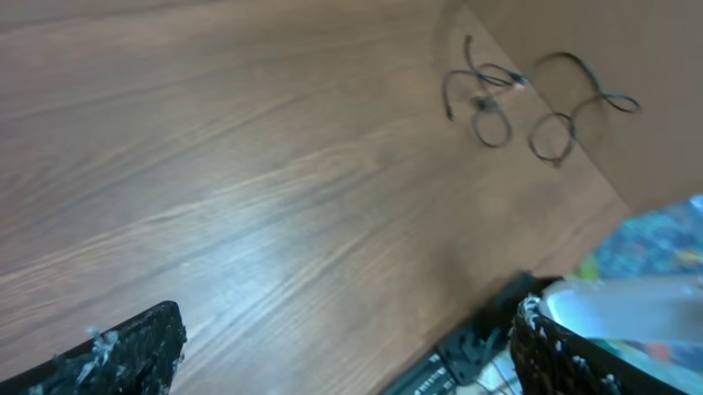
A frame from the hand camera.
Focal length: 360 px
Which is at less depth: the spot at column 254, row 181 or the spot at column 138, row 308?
spot at column 138, row 308
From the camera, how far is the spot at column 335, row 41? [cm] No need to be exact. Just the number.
75
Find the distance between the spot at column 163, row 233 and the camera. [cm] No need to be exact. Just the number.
49
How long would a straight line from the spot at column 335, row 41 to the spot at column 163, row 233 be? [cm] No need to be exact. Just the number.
51
